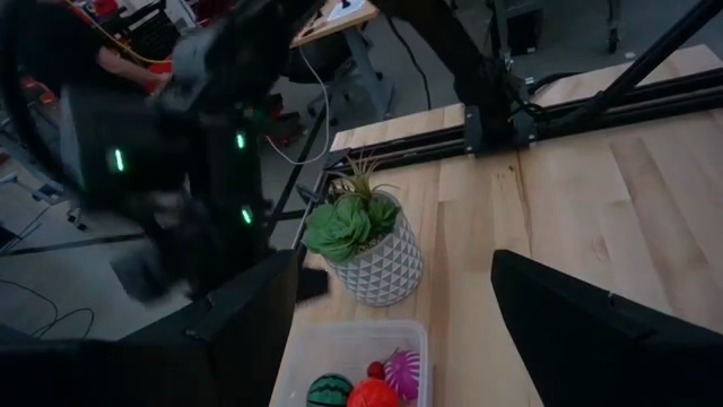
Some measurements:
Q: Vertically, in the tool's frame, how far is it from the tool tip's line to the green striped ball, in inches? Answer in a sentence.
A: Move 11.5 inches down.
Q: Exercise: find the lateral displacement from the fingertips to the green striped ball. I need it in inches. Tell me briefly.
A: Something like 2.0 inches to the left.
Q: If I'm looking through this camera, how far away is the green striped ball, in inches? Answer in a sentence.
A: That's 16.9 inches.
